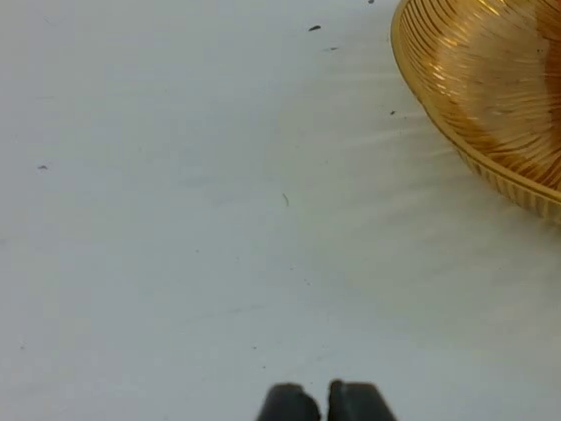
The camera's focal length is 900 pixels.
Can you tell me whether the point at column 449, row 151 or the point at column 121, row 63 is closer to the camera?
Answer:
the point at column 449, row 151
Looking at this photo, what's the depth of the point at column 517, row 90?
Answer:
371mm
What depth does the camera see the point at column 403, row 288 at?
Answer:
303mm
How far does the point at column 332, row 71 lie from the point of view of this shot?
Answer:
406mm
